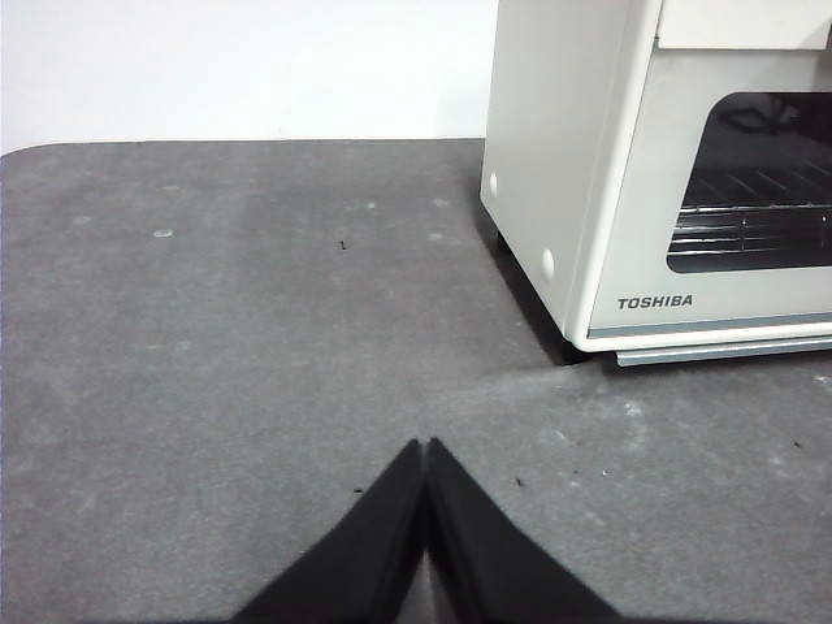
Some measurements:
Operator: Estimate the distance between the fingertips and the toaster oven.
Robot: 0.197 metres.
